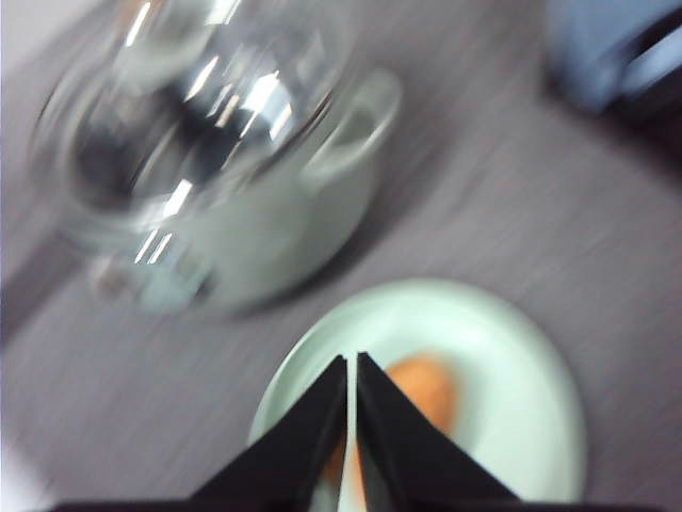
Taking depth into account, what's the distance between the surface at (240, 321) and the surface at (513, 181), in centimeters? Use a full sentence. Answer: In the real scene, the surface at (240, 321) and the surface at (513, 181) are separated by 25.5 cm, point to point.
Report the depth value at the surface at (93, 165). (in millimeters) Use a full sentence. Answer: Seen from the camera, the surface at (93, 165) lies at a depth of 374 mm.
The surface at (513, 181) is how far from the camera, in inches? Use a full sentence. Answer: The range from the camera to the surface at (513, 181) is 15.9 in.
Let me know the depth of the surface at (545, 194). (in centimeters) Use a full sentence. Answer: Looking through the camera, the surface at (545, 194) is about 39.1 cm away.
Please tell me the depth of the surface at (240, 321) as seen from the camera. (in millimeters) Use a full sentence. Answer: The camera sees the surface at (240, 321) at a depth of 396 mm.
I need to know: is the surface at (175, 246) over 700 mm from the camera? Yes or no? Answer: No.
